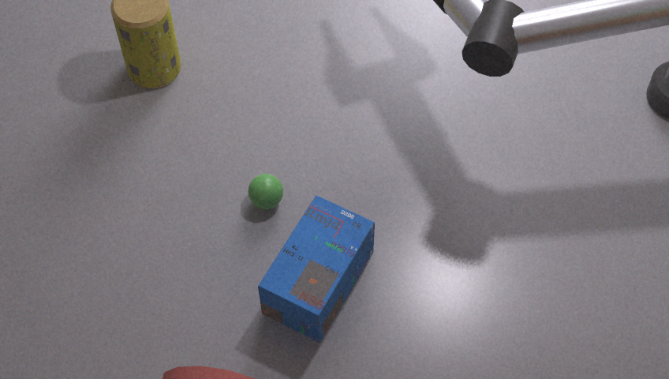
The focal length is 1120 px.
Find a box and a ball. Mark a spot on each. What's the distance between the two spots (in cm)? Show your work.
Box: at (316, 268), depth: about 115.4 cm
Ball: at (265, 191), depth: about 124.0 cm
Gap across the image: about 9.9 cm
Depth gap = 124.0 - 115.4 = 8.6 cm
Distance = sqrt(gap across the image^2 + depth gap^2) = sqrt(9.9^2 + 8.6^2) = 13.1 cm
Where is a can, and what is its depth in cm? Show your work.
Pixel: (147, 41)
Opposite edges: (121, 46), (175, 35)
Size in pixels = sqrt((175 - 121)^2 + (46 - 35)^2) = 55 px
Real size: about 6.4 cm
Depth = focal length * real size / size in pixels = 1120 * 6.4 / 55 = 130.3 cm
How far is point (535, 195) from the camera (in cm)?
127.8
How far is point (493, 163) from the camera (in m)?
1.300
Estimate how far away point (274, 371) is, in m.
1.170
